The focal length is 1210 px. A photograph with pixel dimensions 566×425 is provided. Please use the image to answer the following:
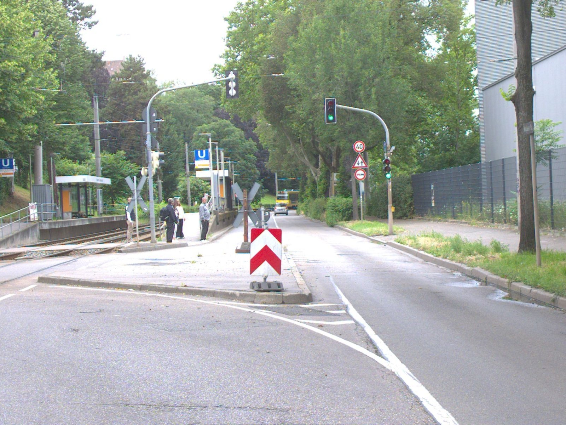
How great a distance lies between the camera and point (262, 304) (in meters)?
18.7

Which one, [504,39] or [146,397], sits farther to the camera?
[504,39]

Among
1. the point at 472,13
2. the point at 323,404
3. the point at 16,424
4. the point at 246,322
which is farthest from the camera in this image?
the point at 472,13

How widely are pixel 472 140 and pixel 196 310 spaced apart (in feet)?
205

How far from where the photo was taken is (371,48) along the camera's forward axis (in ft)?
207

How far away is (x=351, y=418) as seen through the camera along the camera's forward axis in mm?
8815

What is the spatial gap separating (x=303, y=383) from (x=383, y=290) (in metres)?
10.9

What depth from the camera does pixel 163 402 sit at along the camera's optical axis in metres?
9.40

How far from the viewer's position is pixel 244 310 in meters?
17.2

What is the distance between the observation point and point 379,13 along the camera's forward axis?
6498cm

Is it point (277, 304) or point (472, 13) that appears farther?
point (472, 13)

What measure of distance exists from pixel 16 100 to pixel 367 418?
48877 mm

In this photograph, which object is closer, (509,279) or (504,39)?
(509,279)

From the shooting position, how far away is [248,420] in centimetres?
867

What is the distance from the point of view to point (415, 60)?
70496 mm

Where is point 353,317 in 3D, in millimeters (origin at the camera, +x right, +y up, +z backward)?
(962, -1424, -16576)

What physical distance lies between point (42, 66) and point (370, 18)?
17691 millimetres

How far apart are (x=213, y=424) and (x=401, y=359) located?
4.08m

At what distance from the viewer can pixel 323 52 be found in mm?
64524

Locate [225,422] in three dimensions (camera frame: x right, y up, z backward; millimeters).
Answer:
(-404, -1467, -8526)

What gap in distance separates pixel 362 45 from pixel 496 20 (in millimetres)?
8749

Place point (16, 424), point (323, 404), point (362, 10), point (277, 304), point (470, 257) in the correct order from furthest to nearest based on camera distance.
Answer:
point (362, 10)
point (470, 257)
point (277, 304)
point (323, 404)
point (16, 424)

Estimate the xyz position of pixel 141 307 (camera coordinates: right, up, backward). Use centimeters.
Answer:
(-206, -138, -1765)
